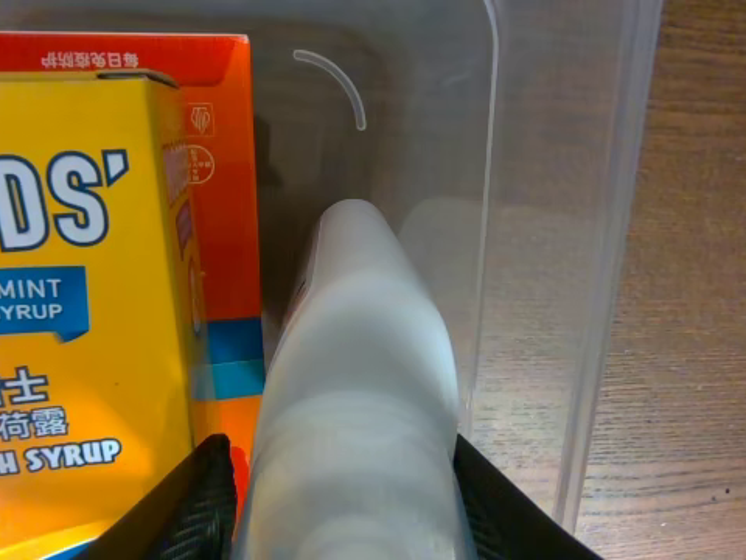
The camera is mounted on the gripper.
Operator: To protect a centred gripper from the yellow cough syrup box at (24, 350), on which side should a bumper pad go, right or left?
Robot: left
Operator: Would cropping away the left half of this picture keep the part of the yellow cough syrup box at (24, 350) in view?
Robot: no
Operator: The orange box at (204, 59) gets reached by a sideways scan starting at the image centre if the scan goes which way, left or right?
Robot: left
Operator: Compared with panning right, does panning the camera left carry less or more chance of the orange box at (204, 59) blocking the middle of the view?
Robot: more
